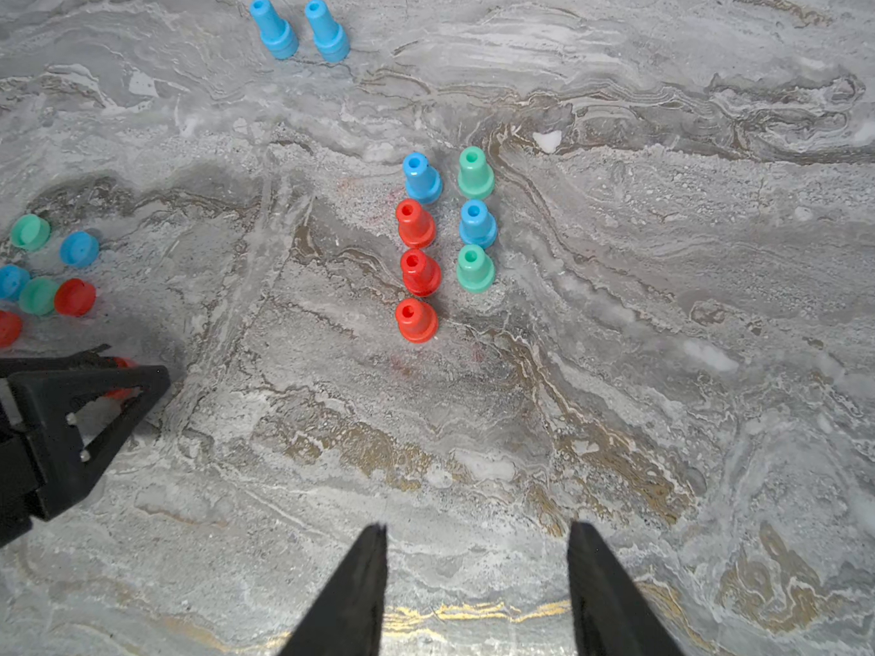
tool tip to the green cap at column 476, row 269, distance please
No need to be exact.
~7 in

Along the approach axis, how far is the blue cap at column 78, row 250 ahead of the jaws? No need to be exact.
~10 in

Checking: how far is the round red plastic cap at column 1, row 325 from my camera right now? No need to be exact.
~13 in

teleop check: sideways distance from claw to the round red plastic cap at column 1, row 325? No need to be exact.
14 in to the left

